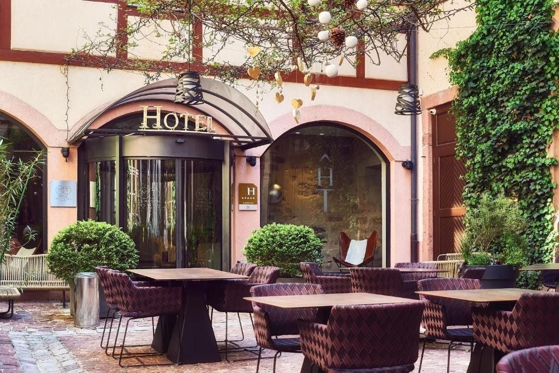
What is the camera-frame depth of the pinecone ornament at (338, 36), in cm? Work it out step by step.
Opposite edges: (337, 27), (337, 46)
True size across the view ≈ 10.0 cm
Apparent size = 46 − 27 = 19 px
Focal length ≈ 730 px
Depth = focal length × true size ÷ apparent size = 730 × 10.0 ÷ 19 = 384.2 cm
